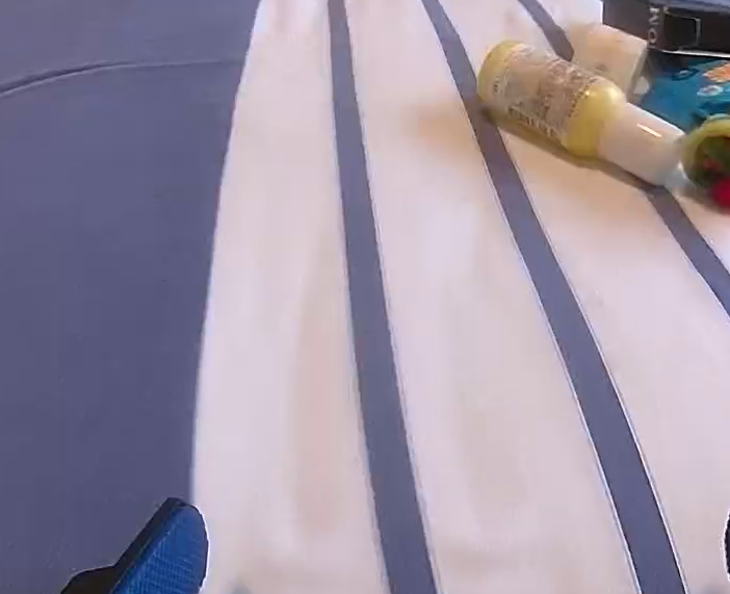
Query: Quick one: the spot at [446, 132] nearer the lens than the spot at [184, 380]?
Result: No
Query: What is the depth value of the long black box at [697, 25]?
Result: 234mm
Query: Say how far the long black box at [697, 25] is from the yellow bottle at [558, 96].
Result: 88mm
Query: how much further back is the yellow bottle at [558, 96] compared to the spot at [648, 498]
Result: 85mm
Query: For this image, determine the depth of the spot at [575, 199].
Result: 208mm
